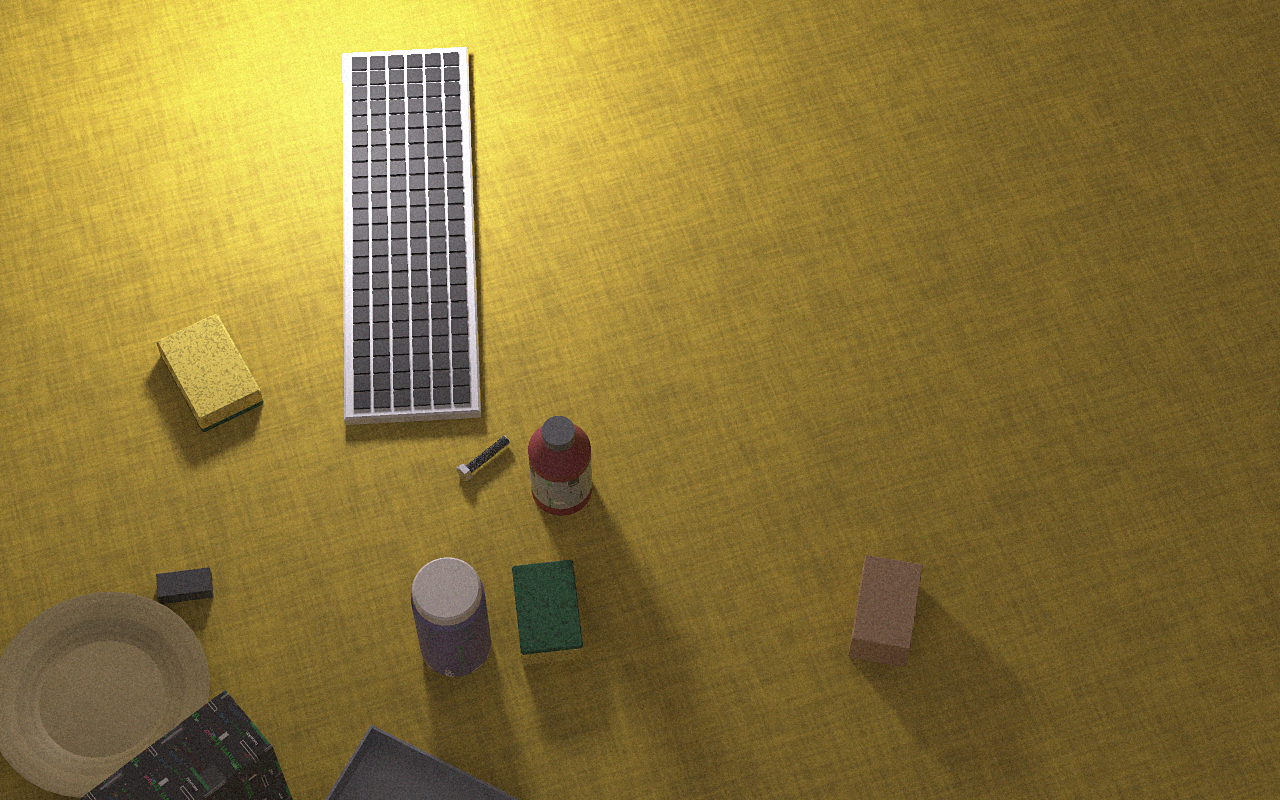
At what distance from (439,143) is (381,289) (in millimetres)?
179

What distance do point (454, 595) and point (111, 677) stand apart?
1.121 ft

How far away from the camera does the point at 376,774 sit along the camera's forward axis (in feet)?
6.908

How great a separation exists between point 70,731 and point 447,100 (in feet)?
2.455

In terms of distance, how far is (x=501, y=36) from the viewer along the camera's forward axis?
2.501 meters

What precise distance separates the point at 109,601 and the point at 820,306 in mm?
737

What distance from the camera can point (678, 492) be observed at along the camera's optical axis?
2.243 meters

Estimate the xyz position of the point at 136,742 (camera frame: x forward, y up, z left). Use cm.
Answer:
(211.9, -30.5, 44.8)

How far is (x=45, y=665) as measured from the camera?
7.059ft

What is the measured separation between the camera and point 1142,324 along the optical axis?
7.652 feet

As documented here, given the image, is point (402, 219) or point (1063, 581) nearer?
point (1063, 581)

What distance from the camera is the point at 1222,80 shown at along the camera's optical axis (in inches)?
97.40

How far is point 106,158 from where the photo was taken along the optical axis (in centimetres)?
242.6

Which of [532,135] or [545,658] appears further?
[532,135]

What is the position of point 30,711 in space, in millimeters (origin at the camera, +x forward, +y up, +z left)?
(2130, -279, 545)

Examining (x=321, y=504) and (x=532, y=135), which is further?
(x=532, y=135)

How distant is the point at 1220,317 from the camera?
233.6cm
